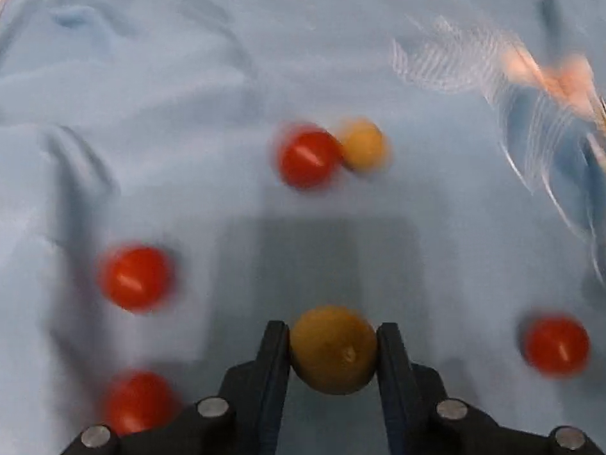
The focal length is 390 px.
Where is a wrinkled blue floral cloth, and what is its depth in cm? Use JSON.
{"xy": [120, 55], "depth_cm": 20.6}
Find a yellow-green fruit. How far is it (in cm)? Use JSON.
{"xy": [334, 347], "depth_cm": 10.4}
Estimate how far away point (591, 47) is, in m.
0.344
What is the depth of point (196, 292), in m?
0.155
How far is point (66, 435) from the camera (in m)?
0.091
